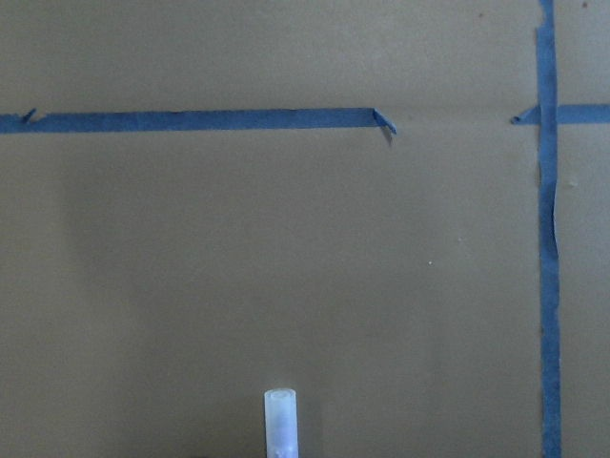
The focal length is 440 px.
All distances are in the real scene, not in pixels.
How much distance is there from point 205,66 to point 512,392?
232mm

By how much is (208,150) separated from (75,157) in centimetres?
6.8

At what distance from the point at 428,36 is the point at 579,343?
0.178 meters

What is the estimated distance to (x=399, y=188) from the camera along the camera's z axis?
229 mm

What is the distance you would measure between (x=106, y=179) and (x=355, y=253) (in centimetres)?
13.3

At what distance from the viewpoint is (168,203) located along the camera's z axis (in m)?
0.227

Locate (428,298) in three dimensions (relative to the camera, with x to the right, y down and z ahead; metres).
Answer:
(0.063, 0.037, 0.229)

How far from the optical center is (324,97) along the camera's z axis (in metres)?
0.228

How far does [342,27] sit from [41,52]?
0.155 metres

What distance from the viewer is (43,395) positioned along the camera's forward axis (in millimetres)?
225

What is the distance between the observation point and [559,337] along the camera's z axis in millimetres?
230

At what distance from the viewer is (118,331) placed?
0.743 ft

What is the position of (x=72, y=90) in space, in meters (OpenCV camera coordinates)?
(-0.120, -0.070, 0.226)

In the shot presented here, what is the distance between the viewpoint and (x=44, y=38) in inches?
8.87

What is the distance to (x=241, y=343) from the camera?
0.227 meters

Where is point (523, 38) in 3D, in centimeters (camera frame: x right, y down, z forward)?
(11.4, -9.9, 23.0)

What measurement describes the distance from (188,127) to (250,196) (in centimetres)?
4.8

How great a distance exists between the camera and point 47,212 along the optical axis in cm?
22.6
